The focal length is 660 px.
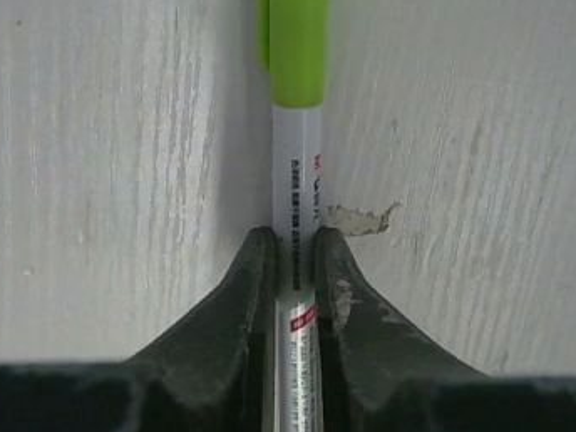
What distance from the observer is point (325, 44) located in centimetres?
12.7

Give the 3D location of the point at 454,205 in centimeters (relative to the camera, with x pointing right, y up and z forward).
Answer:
(3.7, 0.3, 14.4)

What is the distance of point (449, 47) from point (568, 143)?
34 millimetres

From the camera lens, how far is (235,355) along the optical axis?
0.079 metres

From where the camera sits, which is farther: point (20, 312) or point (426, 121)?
point (20, 312)

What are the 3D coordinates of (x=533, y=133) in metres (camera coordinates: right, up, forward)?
(0.052, 0.018, 0.136)

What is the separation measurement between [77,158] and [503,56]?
9.2 cm

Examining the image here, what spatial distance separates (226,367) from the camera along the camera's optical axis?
2.93 inches

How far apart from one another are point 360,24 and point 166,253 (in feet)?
0.221

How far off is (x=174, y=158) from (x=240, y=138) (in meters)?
0.015

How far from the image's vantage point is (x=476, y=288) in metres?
0.154

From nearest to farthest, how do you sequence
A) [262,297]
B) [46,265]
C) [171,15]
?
[262,297], [171,15], [46,265]

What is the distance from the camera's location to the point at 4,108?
13.7 centimetres

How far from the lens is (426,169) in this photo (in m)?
0.140

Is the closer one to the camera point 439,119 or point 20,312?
point 439,119

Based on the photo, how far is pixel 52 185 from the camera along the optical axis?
14.5 cm

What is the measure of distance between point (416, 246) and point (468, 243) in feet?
0.039

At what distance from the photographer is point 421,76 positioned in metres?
0.131

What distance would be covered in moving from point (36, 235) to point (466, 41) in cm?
10.3

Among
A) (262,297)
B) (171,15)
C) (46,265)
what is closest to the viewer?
(262,297)

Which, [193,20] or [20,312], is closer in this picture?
[193,20]

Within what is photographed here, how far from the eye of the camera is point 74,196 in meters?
0.146

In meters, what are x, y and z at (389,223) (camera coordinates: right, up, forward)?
(0.023, -0.001, 0.146)
